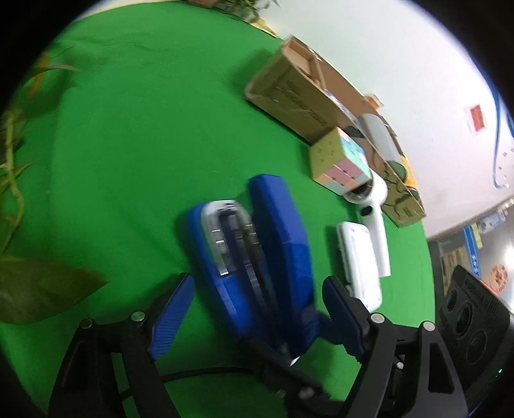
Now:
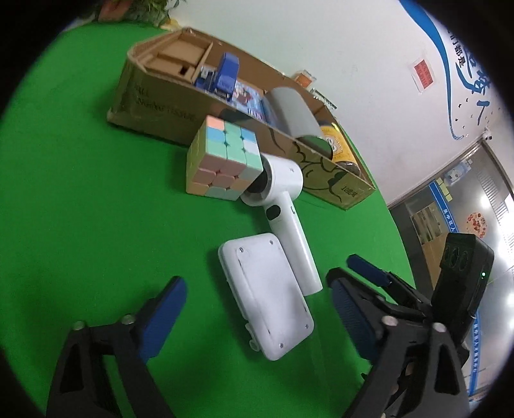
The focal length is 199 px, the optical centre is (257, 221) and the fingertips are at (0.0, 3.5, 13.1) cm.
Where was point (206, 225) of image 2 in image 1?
[324, 207]
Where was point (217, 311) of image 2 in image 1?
[329, 271]
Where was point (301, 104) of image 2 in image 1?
[386, 133]
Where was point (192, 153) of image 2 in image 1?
[321, 151]
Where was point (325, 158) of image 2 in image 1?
[401, 181]
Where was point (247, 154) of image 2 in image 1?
[363, 164]
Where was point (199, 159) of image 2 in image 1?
[336, 158]
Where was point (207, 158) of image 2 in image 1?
[344, 159]
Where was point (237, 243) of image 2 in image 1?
[350, 225]
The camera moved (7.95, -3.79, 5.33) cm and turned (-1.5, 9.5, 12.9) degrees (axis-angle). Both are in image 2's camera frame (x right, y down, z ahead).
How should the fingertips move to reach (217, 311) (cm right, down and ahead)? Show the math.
Same point in image 1: (329, 271)
Lens distortion: too large to triangulate
Depth ≈ 14.4 cm
Right of the camera ≈ -3.2 cm
Down from the camera ≈ 7.1 cm
From the fingertips = (right, down, depth) − fingertips = (-3.2, 7.1, 14.4) − (0.0, 3.5, 13.1) = (-3.2, 3.6, 1.3) cm
Would closing now pinch that exact spot? no
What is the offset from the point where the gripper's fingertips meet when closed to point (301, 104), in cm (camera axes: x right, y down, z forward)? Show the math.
Same point in image 1: (386, 133)
Lens distortion: too large to triangulate
Depth ≈ 26.1 cm
Right of the camera ≈ 6.7 cm
Down from the camera ≈ -17.9 cm
From the fingertips = (right, down, depth) − fingertips = (6.7, -17.9, 26.1) − (0.0, 3.5, 13.1) = (6.7, -21.4, 13.0) cm
Would closing now pinch that exact spot? no
